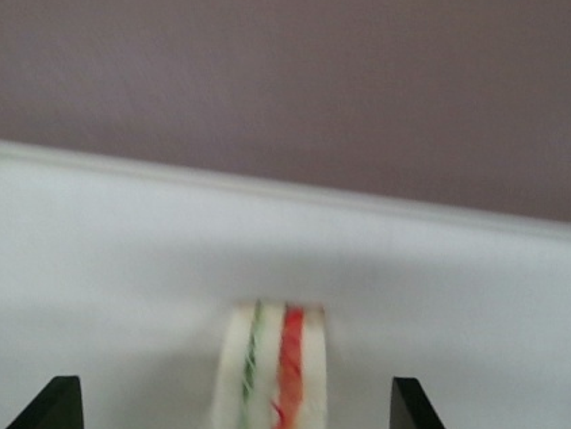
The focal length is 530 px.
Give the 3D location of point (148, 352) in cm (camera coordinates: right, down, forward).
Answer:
(-7.2, 7.2, 27.3)

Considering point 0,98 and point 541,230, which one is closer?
point 0,98

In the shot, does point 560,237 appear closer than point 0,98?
No

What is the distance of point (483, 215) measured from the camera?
0.281 metres

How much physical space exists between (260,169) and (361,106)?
62 mm

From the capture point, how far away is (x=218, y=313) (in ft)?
0.900

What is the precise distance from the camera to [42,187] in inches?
10.31

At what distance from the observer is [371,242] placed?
27.8 centimetres

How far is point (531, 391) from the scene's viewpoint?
291mm

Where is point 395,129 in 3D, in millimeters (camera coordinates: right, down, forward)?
(58, -45, 276)

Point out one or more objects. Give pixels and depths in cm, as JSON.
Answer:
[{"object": "tray", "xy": [46, 251], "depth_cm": 26.5}]

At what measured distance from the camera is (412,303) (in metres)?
0.282

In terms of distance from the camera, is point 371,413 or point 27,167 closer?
point 27,167

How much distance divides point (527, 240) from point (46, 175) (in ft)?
0.832

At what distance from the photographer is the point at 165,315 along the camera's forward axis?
27.2cm

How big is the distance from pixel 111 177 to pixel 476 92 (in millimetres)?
195

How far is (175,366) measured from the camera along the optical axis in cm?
27.5

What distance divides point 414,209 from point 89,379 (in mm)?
193
